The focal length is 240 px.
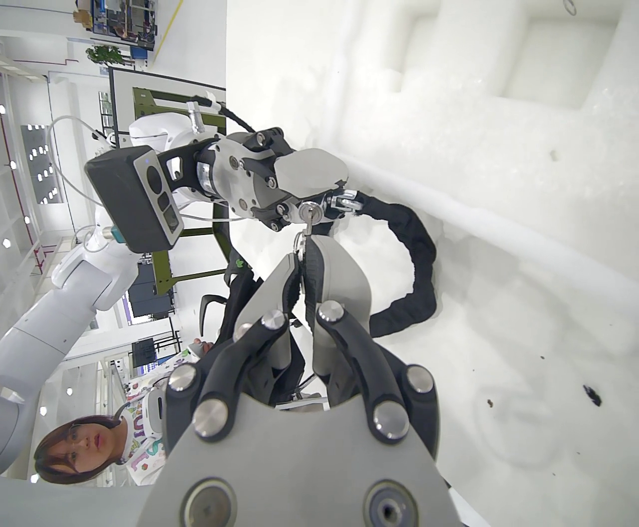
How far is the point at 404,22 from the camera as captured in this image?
0.544ft

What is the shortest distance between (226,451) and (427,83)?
221 mm

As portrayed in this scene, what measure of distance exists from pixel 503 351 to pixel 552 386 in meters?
0.037

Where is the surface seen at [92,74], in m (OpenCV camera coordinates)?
(-4.353, -3.704, 4.426)

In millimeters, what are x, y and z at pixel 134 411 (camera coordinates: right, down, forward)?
(-655, 585, 865)

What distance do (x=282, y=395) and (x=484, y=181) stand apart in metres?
0.845

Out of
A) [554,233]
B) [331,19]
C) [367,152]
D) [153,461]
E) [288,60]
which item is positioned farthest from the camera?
[153,461]

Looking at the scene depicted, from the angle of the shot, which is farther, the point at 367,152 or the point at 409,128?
the point at 367,152

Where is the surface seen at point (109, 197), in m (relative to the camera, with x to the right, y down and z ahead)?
(-0.124, -0.037, 0.146)

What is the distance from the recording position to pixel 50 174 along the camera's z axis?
4.610m

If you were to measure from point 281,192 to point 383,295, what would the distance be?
15.7 cm

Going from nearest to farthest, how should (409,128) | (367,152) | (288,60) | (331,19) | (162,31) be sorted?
1. (409,128)
2. (367,152)
3. (331,19)
4. (288,60)
5. (162,31)

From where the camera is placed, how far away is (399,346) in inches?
10.27

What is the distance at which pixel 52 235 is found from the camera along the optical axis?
487.4 cm

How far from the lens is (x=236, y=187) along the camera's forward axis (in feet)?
0.736

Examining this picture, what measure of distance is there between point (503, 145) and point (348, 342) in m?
0.147

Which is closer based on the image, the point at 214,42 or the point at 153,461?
the point at 153,461

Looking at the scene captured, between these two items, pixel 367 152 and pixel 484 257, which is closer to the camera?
pixel 484 257

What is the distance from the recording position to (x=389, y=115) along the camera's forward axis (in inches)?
7.27

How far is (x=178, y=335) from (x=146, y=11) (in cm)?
658.8

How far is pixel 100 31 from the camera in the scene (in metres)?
3.985

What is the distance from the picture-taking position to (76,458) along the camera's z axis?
27.10 inches

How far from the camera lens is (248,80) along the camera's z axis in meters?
0.425
